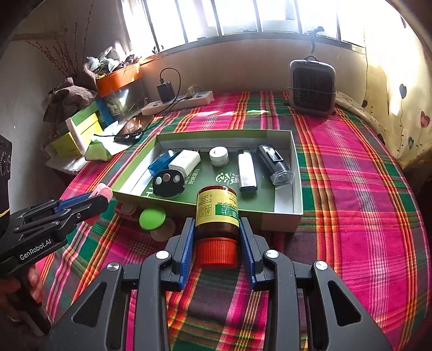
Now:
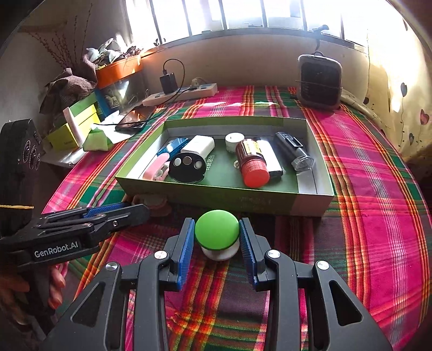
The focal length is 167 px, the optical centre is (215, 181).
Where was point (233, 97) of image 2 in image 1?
[227, 106]
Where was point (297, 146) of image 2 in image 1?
[277, 160]
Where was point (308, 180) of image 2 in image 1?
[286, 194]
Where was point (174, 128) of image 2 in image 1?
[165, 141]
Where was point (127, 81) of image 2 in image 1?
[126, 89]
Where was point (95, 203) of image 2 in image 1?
hidden
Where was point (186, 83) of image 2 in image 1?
[182, 91]
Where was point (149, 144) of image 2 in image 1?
[142, 157]
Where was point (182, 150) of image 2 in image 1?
[169, 165]
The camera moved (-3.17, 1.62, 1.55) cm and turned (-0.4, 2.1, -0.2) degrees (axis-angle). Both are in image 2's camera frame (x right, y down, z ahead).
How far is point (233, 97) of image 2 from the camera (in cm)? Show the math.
Same point in image 1: (227, 106)
Lens distortion: too large to triangulate
Depth by eye ≈ 41.0 cm
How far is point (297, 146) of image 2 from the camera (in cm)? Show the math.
Same point in image 1: (277, 160)
Lens distortion: too large to triangulate
Depth by eye ≈ 18.5 cm
